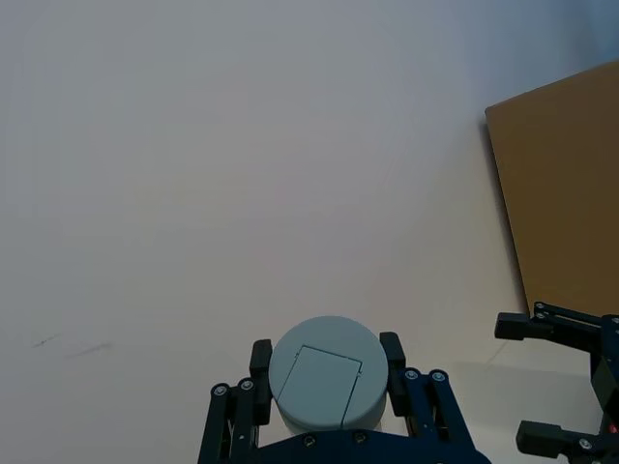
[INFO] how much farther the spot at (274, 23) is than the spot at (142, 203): 13.2 centimeters.
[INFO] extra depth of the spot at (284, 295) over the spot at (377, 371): 31.9 centimeters.
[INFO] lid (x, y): (324, 386)
